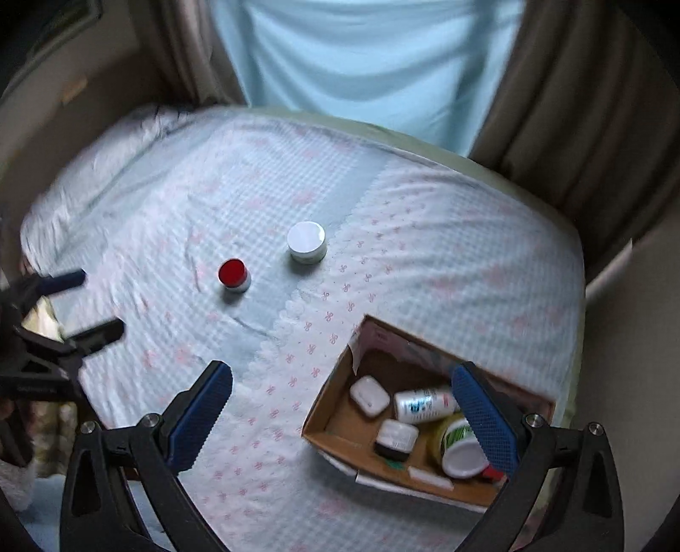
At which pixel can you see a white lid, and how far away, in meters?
[307, 242], 0.446 meters

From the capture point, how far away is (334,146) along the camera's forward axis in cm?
61.4

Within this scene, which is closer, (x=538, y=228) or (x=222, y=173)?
(x=538, y=228)

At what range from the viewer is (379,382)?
0.371 m

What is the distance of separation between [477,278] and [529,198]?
1.159ft

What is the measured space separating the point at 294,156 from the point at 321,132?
0.125 meters

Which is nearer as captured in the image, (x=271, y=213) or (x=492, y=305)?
(x=492, y=305)

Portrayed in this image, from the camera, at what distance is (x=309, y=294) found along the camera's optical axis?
448 millimetres

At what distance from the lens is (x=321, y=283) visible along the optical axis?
45.6 cm

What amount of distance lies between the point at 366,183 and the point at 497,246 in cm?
32.0

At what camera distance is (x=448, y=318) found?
412mm

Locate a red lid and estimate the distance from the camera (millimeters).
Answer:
(233, 275), 430 millimeters

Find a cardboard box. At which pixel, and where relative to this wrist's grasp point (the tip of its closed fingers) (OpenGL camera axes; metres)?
(336, 429), offset (-0.008, -0.169, -0.215)

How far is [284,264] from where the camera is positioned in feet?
1.561

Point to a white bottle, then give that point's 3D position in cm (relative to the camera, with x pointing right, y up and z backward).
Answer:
(423, 406), at (11.1, -15.7, -31.4)

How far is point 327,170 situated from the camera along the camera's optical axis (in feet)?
1.889

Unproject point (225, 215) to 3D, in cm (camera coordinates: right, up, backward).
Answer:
(-26.2, 16.9, -53.3)

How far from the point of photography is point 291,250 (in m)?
0.449

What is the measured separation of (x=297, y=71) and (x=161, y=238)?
2.820ft

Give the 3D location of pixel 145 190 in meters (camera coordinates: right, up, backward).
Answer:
(-0.622, 0.318, -0.609)
